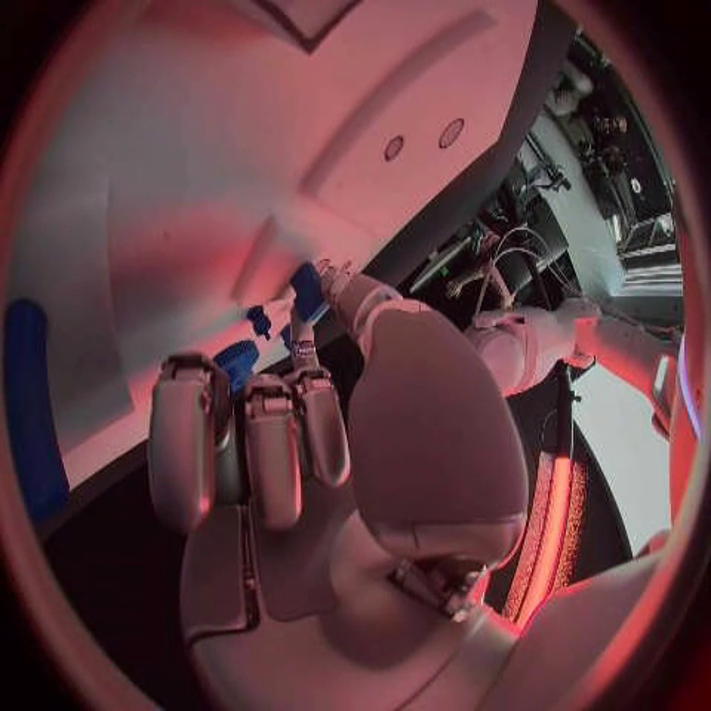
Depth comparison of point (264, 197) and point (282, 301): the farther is point (282, 301).
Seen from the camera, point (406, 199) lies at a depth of 13.9 centimetres.
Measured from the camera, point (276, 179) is 6.2 centimetres away.
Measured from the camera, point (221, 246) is 6.9 centimetres away.
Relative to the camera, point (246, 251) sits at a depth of 8.3 centimetres.
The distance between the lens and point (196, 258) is 6.3 centimetres.
